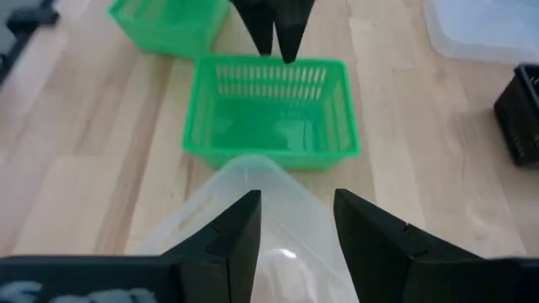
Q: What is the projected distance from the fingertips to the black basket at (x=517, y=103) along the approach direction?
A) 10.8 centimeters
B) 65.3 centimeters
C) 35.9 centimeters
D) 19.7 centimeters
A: D
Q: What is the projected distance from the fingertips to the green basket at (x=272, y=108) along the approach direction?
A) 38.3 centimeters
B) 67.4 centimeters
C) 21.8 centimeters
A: C
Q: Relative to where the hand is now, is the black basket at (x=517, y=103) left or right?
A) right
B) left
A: A
